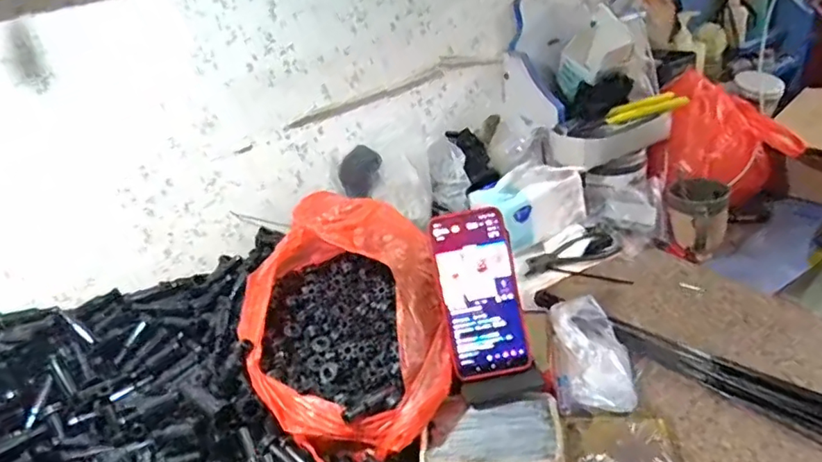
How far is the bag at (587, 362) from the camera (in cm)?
58.3
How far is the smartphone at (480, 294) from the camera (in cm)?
55.5
